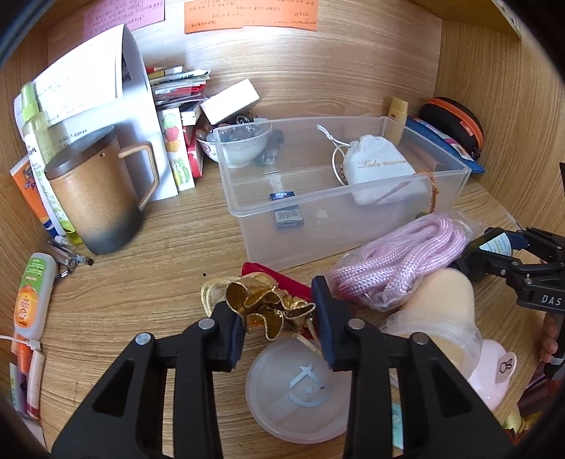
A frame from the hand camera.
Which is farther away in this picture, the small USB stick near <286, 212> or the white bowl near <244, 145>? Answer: the white bowl
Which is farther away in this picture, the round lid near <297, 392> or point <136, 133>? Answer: point <136, 133>
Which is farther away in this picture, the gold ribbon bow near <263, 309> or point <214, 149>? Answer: point <214, 149>
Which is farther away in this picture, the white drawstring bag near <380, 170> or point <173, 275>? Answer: the white drawstring bag near <380, 170>
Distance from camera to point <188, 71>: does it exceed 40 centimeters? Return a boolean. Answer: false
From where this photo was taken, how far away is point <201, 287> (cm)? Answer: roughly 16.1 centimeters
